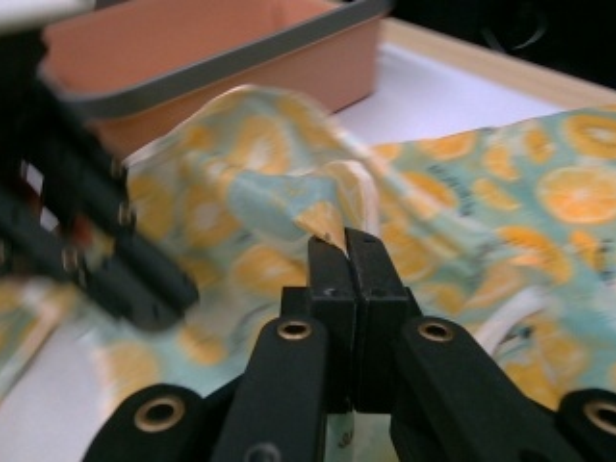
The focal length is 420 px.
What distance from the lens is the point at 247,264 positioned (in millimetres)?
251

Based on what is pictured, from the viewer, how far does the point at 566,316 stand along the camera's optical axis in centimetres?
20.8

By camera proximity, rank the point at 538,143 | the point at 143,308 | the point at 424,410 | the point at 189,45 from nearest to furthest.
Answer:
the point at 424,410 → the point at 143,308 → the point at 538,143 → the point at 189,45

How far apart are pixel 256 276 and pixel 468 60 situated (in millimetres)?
375

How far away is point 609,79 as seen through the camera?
57.90 inches

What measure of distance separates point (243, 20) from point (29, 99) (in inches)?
14.21

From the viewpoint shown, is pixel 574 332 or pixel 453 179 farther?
pixel 453 179

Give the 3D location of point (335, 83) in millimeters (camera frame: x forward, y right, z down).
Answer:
(339, 22, -119)

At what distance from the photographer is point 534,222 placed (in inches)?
10.36

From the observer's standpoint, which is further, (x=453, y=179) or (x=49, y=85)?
(x=453, y=179)

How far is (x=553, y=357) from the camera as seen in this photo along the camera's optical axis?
194mm

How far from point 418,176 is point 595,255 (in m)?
0.113

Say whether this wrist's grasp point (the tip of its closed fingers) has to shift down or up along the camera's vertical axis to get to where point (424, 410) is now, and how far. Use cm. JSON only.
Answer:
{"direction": "down", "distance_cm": 2.2}

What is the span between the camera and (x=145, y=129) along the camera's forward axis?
0.260 meters

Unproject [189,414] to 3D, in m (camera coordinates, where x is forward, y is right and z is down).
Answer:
(0.056, -0.016, 0.025)

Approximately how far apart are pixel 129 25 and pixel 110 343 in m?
0.318

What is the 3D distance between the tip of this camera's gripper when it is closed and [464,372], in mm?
56

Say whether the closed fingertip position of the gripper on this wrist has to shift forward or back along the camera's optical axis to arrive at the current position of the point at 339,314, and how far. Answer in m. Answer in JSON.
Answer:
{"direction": "back", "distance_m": 0.034}

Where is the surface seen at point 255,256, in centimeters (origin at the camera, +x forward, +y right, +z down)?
(25.5, -3.2, 1.6)

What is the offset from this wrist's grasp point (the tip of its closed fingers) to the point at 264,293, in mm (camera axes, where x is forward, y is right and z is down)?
(122, -30, 29)

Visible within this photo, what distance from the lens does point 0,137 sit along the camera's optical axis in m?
0.151

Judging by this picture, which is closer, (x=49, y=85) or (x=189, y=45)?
(x=49, y=85)

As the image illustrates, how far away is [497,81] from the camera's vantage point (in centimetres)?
43.4

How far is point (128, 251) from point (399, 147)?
0.205 meters

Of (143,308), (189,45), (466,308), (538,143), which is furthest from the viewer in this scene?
(189,45)

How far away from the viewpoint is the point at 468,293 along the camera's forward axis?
22.2 cm

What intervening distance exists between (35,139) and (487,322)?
0.219m
